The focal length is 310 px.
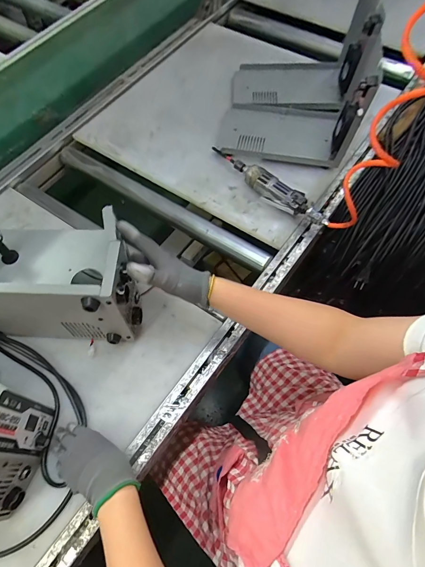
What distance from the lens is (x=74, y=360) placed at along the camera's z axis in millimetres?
508

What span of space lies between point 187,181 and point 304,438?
1.996 ft

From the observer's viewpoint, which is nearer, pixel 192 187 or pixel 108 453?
pixel 108 453

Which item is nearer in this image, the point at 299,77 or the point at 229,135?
the point at 229,135

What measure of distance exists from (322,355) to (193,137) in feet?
2.026

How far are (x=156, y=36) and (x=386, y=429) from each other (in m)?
1.196

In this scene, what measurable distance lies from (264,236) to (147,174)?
31.1cm

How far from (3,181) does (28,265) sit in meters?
0.319

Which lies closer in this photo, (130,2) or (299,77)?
(299,77)

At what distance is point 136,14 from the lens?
1074mm

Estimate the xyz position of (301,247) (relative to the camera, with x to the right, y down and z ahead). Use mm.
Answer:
(174, -55, 677)

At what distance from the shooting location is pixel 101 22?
1.039 metres

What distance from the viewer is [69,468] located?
371 millimetres

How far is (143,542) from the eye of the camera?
11.83 inches

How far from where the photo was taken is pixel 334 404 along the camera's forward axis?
0.289 m

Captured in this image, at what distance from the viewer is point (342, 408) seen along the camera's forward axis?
27.5 centimetres

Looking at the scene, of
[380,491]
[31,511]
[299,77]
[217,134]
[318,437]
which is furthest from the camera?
[299,77]

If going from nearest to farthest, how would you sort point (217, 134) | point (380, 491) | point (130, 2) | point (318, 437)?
point (380, 491) → point (318, 437) → point (217, 134) → point (130, 2)

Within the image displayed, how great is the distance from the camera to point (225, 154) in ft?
2.599

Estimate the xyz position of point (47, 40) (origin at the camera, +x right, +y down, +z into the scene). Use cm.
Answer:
(-47.2, -64.5, 99.8)

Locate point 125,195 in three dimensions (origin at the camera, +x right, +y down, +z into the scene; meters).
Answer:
(-0.209, -0.186, 0.775)

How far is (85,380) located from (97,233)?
0.832 ft

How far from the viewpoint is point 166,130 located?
2.791ft
